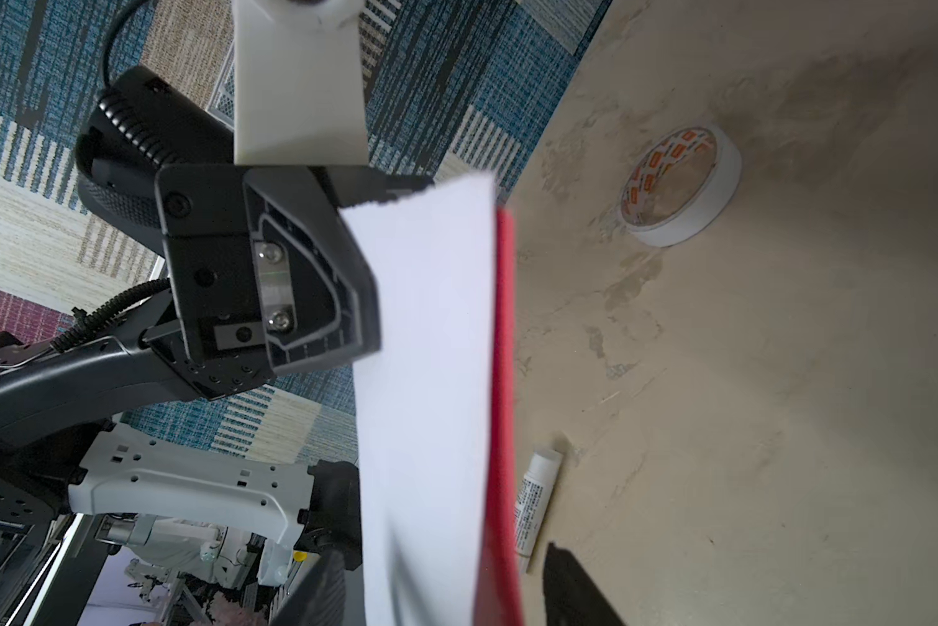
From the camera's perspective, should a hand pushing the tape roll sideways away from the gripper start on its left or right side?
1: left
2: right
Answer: 1
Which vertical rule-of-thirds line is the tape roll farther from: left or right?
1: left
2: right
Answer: 1
